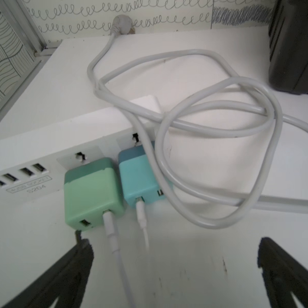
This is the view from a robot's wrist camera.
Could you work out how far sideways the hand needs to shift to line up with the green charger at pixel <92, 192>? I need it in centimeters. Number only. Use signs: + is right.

-7

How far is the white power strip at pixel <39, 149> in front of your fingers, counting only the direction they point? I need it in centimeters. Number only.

7

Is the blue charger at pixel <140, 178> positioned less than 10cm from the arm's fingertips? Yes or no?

yes

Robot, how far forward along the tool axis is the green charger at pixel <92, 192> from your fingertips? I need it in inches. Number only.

2

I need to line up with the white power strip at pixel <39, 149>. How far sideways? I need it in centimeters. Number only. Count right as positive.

-11

